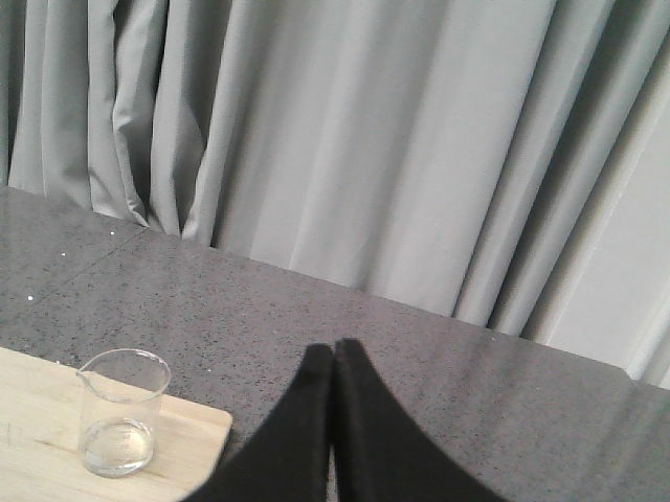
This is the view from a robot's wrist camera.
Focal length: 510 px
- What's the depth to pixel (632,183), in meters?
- 0.614 m
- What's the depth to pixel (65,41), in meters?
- 0.618 m
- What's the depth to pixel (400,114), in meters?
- 0.629 m
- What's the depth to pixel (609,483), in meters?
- 0.459 m
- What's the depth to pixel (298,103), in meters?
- 0.649 m
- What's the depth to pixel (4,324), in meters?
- 0.437 m
